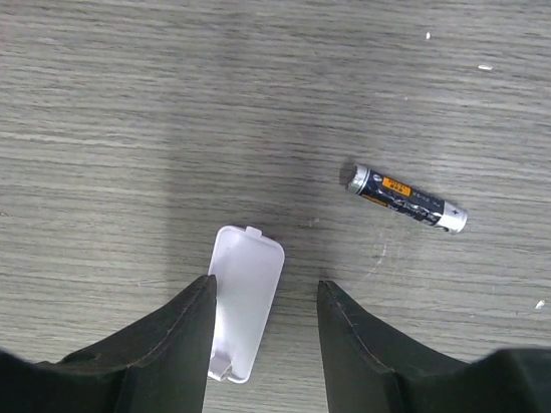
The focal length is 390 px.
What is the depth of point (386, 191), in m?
0.131
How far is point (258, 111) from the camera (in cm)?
13.5
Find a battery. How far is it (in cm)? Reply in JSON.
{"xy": [433, 211], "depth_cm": 13.2}
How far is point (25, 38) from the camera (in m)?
0.131
